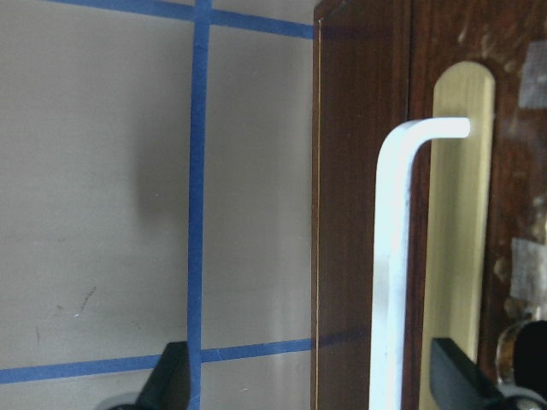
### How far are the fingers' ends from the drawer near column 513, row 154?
10.4cm

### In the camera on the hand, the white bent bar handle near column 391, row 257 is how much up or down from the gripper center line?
up by 4.0cm

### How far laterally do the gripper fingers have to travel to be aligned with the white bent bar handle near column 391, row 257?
right by 3.1cm

